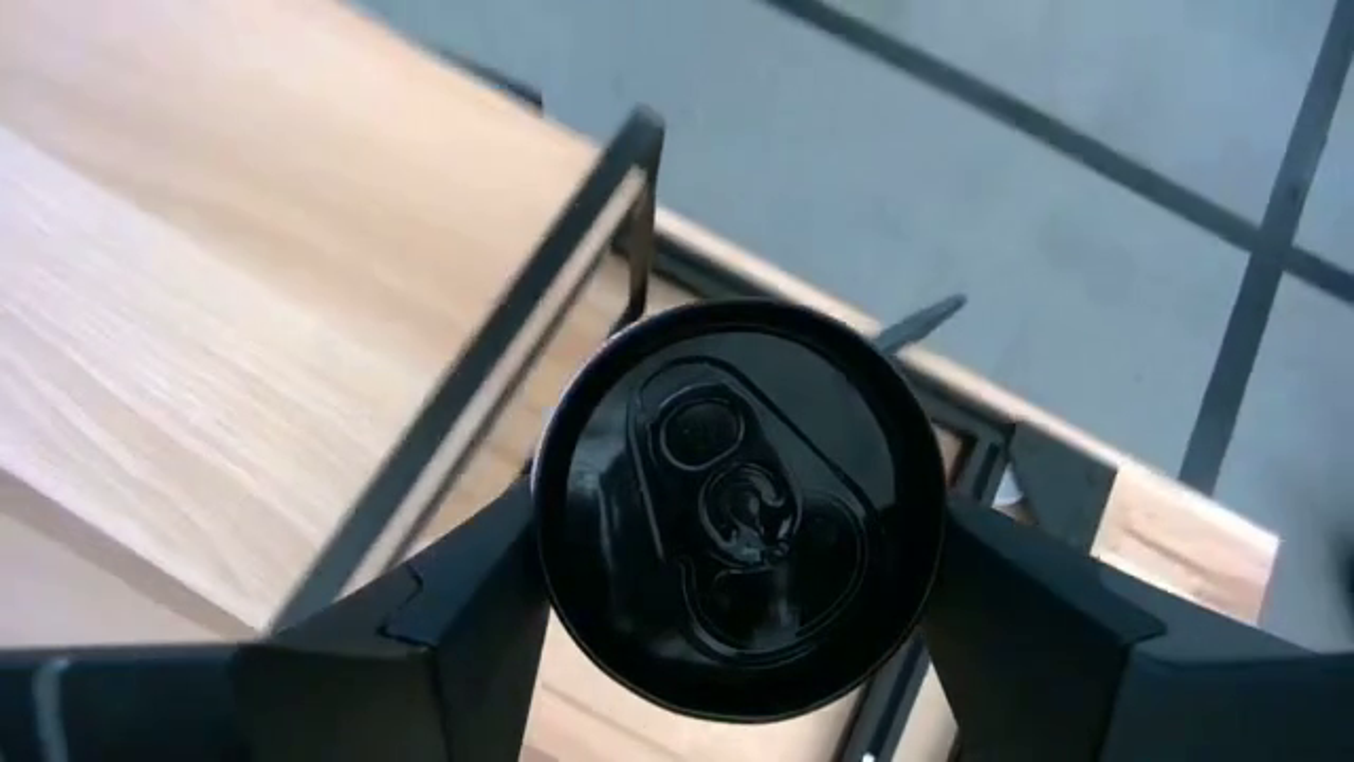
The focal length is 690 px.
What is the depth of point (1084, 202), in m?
1.397
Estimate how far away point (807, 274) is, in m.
1.303
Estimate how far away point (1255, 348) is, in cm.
134.7
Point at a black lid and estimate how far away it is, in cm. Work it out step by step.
Position in the image: (741, 475)
Endpoints: (738, 301), (738, 718)
Apparent size = 718 − 301 = 417 px
Physical size ≈ 5.4 cm
Depth = focal length × physical size ÷ apparent size = 690 × 5.4 ÷ 417 = 8.9 cm
